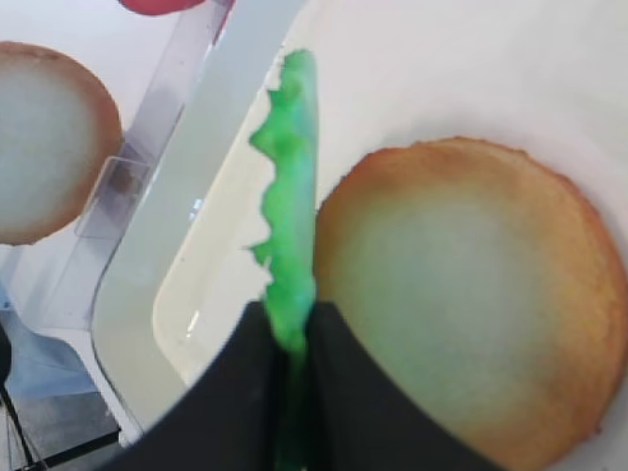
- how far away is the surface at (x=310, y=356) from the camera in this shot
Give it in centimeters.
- Seen from the camera, the surface at (x=310, y=356) lies at a depth of 10.1 centimeters.
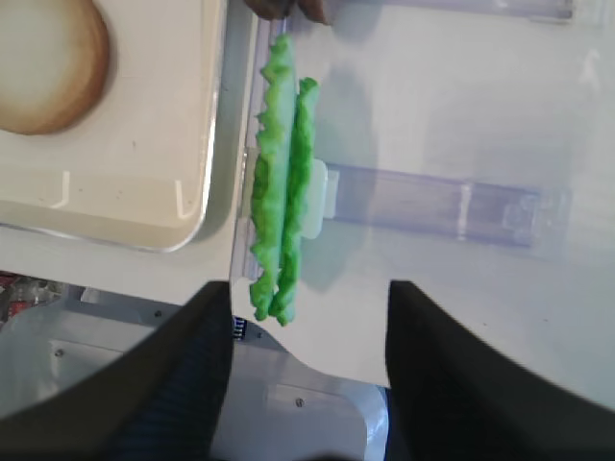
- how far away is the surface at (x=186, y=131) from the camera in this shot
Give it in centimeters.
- Seen from the camera, the surface at (x=186, y=131) lies at a depth of 28.6 centimeters.
